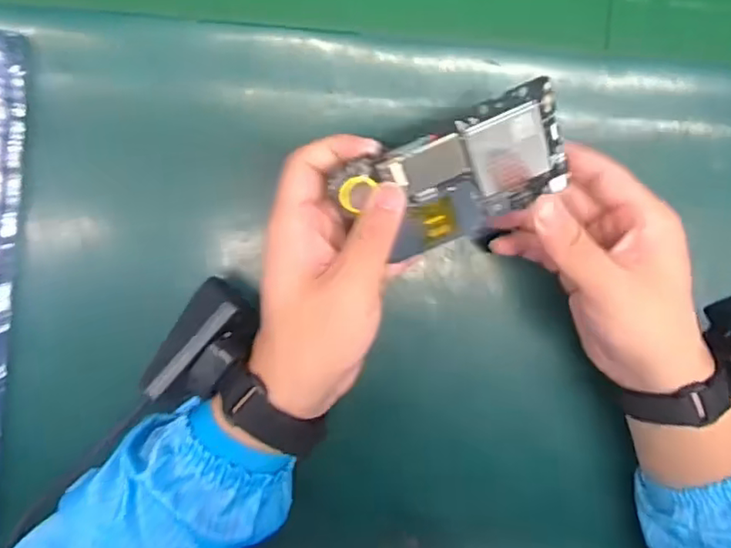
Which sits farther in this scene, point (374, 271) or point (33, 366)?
point (33, 366)

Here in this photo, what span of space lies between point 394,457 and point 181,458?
0.185 meters

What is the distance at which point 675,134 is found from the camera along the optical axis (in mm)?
400

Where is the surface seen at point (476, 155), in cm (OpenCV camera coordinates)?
(5.9, -6.3, 32.7)

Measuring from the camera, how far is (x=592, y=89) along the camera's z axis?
394 millimetres

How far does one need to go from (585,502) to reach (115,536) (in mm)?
299

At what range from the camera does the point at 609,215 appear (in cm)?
35.0

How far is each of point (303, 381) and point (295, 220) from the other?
0.082m

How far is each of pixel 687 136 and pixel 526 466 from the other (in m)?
0.250

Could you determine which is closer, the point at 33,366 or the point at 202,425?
the point at 202,425

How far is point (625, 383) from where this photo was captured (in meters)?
0.355

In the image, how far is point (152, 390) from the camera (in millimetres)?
324

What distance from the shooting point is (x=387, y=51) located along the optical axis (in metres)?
0.382

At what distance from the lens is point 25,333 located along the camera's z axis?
0.389 metres

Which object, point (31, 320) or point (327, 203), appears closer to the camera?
point (327, 203)

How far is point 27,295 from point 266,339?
0.594ft

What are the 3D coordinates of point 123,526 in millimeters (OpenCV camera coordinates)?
(-127, 132, 320)

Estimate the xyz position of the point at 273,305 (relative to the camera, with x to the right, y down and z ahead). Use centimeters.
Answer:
(-4.6, 1.6, 30.6)

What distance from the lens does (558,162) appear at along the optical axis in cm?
33.8

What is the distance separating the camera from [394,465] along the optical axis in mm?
455

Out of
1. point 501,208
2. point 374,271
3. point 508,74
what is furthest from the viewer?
point 508,74

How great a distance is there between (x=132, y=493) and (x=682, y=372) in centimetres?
30.1

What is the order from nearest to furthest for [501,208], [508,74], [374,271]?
[374,271]
[501,208]
[508,74]
